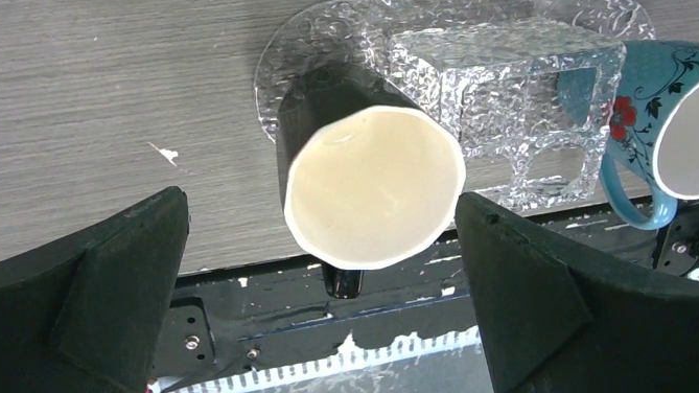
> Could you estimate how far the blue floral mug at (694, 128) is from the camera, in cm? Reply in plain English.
Depth: 27.8 cm.
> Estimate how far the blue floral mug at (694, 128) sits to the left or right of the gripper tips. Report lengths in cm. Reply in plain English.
I'd say 23.1 cm right.
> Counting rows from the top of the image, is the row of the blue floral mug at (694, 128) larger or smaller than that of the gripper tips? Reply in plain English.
The row number is smaller for the blue floral mug at (694, 128).
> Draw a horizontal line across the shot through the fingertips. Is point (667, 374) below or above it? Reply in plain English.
Point (667, 374) appears below the fingertips in the shot.
